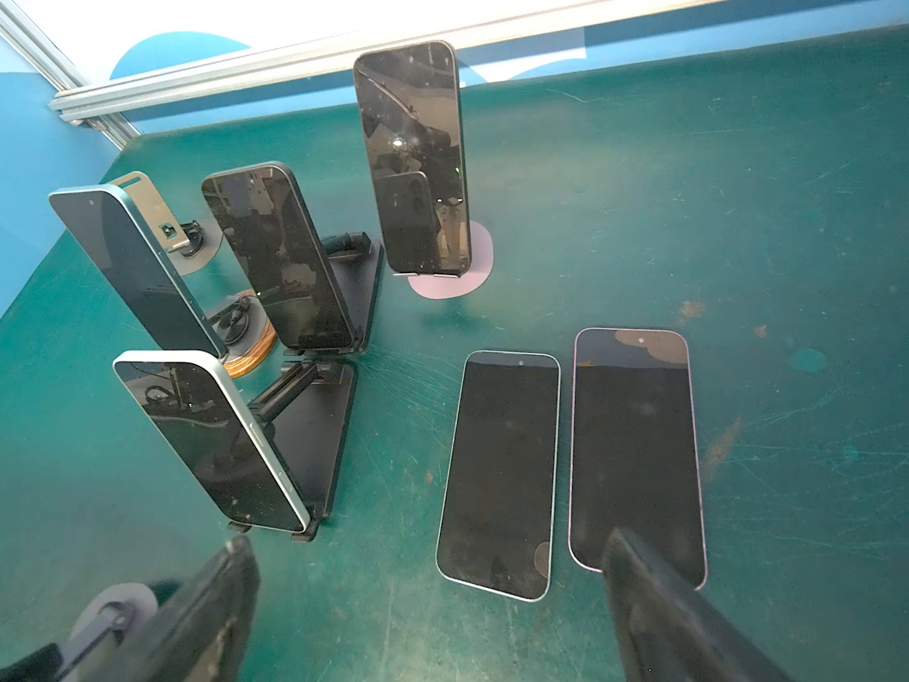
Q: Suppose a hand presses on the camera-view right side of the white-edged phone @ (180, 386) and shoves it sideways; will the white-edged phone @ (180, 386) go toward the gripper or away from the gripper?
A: Away from the gripper.
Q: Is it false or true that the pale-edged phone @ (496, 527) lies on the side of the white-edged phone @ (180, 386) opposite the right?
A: False.
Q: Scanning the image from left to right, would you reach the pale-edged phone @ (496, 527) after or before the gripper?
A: After.
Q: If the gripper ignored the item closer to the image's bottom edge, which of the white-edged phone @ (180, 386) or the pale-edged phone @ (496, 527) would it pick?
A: The white-edged phone.
